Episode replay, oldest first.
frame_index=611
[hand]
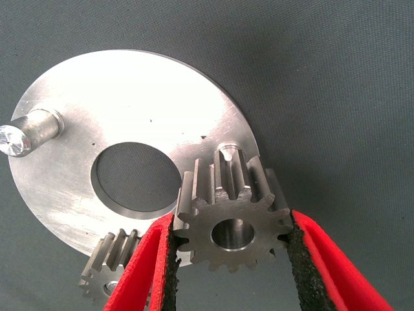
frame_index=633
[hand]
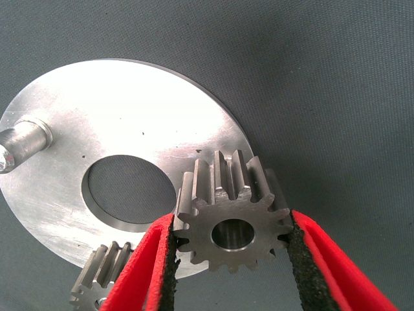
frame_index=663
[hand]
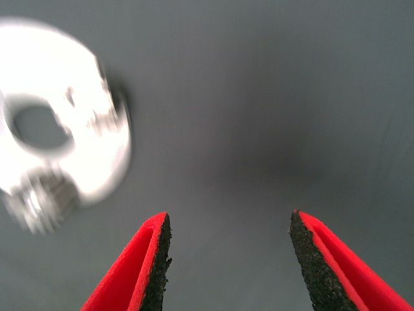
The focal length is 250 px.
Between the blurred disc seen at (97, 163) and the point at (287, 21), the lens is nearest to the point at (287, 21).
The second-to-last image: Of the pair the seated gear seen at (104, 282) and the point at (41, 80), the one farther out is the seated gear seen at (104, 282).
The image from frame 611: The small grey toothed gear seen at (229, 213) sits eight centimetres from the camera.
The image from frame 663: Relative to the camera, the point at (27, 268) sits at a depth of twenty-five centimetres.
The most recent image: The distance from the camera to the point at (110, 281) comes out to six centimetres.
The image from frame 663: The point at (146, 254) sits seven centimetres from the camera.
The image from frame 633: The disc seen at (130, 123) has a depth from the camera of eleven centimetres.
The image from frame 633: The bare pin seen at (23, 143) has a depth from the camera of ten centimetres.
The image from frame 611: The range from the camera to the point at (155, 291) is six centimetres.
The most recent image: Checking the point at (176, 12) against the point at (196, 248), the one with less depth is the point at (176, 12).
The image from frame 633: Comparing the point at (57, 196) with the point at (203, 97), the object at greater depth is the point at (57, 196).
